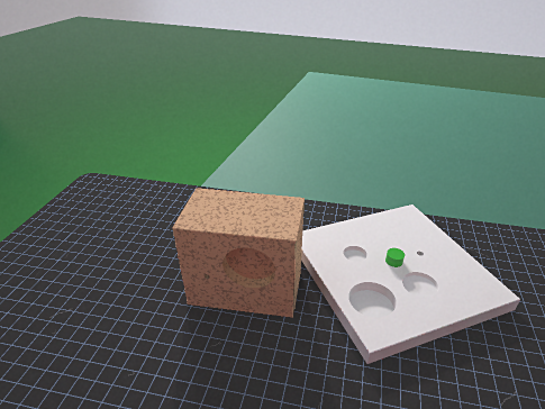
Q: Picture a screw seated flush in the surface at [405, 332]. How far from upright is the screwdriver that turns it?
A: 0°
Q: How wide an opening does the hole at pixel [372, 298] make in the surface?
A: 3.5 centimetres
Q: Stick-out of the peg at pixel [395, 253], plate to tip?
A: 0.9 centimetres
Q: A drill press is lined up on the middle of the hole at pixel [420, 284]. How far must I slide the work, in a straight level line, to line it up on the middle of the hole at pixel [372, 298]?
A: 4.3 centimetres
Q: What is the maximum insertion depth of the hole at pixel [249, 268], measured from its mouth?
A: 0.9 centimetres
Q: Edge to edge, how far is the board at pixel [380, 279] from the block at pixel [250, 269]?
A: 0.6 centimetres
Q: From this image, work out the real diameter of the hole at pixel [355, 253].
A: 2.0 centimetres
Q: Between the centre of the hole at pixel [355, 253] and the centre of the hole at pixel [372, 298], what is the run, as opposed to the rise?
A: 5.2 centimetres
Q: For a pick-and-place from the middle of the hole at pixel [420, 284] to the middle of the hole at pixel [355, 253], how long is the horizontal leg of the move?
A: 5.8 centimetres
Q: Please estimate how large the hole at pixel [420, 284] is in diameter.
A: 2.8 centimetres
